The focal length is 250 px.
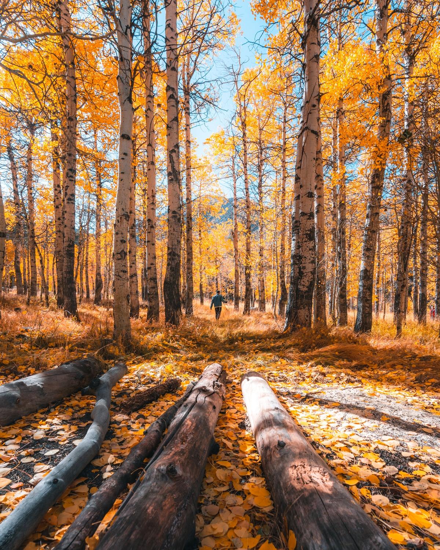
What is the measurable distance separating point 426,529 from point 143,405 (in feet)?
9.02

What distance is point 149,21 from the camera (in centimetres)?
789

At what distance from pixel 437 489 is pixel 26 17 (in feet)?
27.8

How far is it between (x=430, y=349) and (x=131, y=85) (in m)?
8.27

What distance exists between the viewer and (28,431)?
7.82 ft

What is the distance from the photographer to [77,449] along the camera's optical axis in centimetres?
196

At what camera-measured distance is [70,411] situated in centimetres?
283

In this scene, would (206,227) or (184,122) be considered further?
(206,227)

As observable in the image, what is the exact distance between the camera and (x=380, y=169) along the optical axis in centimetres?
646

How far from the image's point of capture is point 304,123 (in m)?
5.82

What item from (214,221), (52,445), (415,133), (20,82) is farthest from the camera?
(214,221)

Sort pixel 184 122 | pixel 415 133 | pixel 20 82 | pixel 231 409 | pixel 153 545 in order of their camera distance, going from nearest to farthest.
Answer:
pixel 153 545 < pixel 231 409 < pixel 415 133 < pixel 20 82 < pixel 184 122

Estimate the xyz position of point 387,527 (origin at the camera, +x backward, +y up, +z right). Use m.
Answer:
(-1.45, -1.47, 0.97)

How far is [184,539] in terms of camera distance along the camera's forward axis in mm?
1317

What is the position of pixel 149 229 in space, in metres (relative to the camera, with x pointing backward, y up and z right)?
(-8.07, 1.48, -2.29)

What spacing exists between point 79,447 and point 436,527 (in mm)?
2429

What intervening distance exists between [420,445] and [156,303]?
6752mm

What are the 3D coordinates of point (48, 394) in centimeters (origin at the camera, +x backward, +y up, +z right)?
(-288, -138, -198)

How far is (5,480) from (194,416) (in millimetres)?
1404

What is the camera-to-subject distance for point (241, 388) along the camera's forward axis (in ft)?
12.4

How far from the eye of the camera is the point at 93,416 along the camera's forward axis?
2531 millimetres

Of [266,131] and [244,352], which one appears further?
[266,131]

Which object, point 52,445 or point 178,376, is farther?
point 178,376
